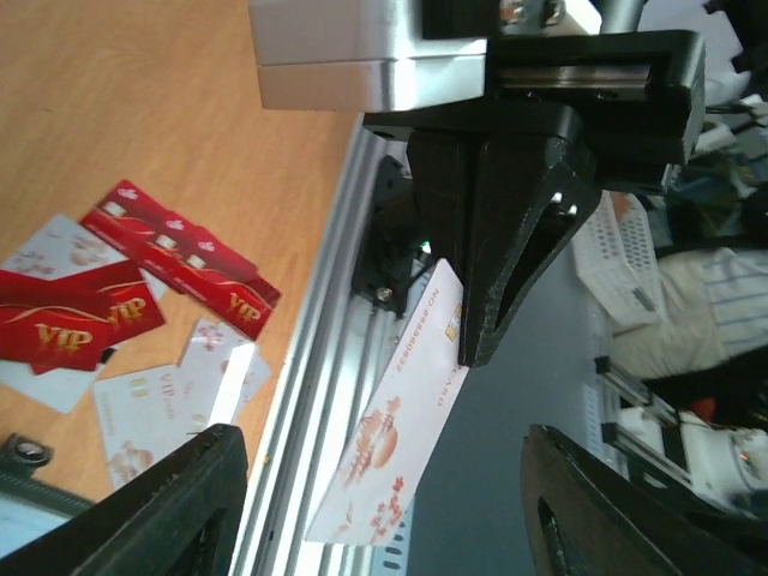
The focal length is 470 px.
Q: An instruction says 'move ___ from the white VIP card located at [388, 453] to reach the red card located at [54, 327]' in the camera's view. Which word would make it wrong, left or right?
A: right
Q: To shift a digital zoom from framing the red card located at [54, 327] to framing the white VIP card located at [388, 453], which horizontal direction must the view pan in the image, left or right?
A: right
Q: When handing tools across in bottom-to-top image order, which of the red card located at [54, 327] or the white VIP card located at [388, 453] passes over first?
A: the white VIP card
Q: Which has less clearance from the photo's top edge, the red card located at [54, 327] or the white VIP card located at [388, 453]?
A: the red card
